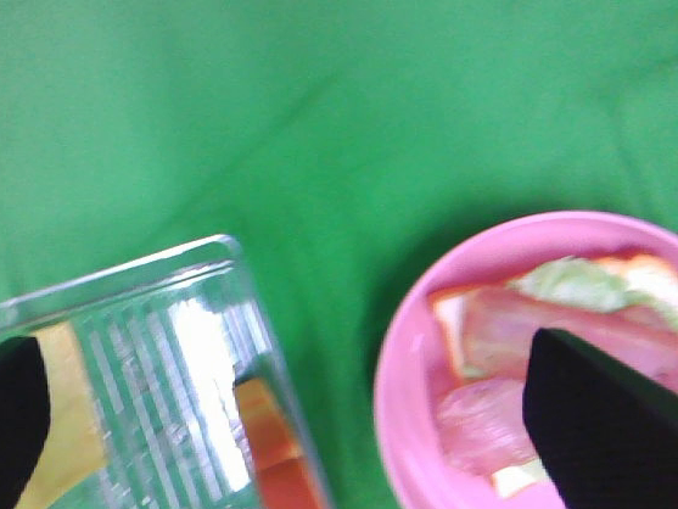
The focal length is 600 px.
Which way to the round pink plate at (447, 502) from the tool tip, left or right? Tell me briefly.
Right!
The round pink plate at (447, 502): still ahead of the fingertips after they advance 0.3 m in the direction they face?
No
